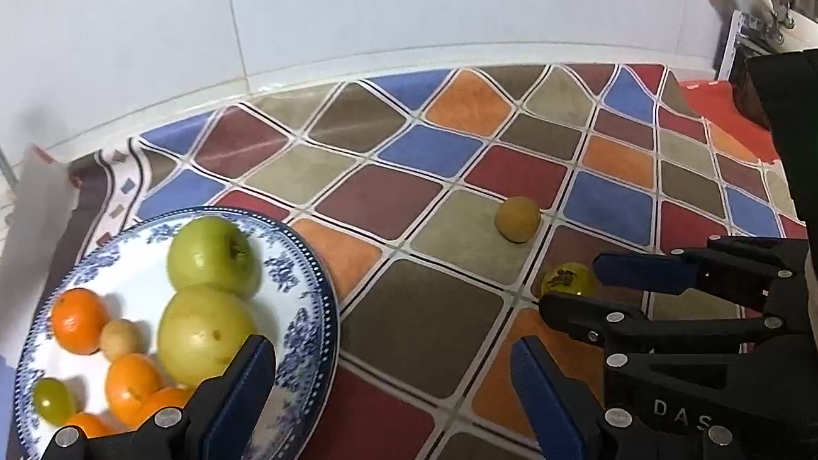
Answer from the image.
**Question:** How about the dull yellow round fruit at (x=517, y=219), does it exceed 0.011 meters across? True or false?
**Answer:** True

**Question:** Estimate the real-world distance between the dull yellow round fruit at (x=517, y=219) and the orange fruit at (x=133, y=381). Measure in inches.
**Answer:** 8.8 inches

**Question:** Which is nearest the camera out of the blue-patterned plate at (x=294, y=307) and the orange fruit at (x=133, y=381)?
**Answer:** The orange fruit

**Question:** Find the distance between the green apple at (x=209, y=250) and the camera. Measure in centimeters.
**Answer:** 17.9 centimeters

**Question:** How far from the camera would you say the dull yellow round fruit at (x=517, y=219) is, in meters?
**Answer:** 0.221 meters

